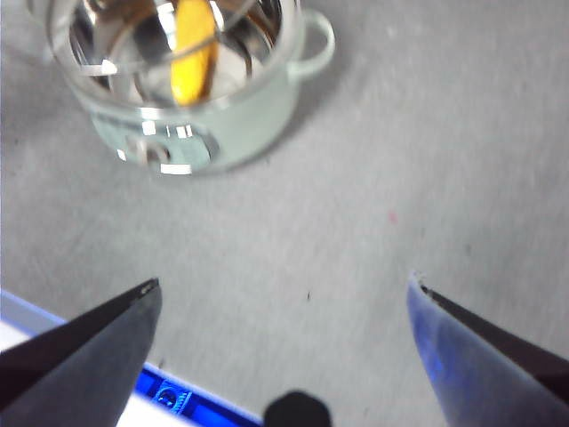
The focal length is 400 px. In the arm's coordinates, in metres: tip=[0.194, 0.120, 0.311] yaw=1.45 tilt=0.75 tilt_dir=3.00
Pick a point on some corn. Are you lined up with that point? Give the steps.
Corn: pixel (189, 78)
Going straight down, the gripper lands at: (280, 345)
Gap right in the picture ≈ -0.103 m
Gap up in the picture ≈ 0.265 m
Picture right, in the arm's axes = (cos(yaw), sin(yaw)) = (cos(1.45), sin(1.45)) = (0.121, 0.993)
Picture up, in the arm's axes = (-sin(yaw), cos(yaw)) = (-0.993, 0.121)
Move = gap right · picture right + gap up · picture up = -0.103 · (0.121, 0.993) + 0.265 · (-0.993, 0.121) = (-0.276, -0.070) m
Goal = tip + move = (0.194, 0.120) + (-0.276, -0.070) = (-0.082, 0.050) m
Distance to move = √((-0.276)² + (-0.070)²) = 0.285 m
Lined up (within 0.02 m)? 0.285 ≥ 0.02, so no
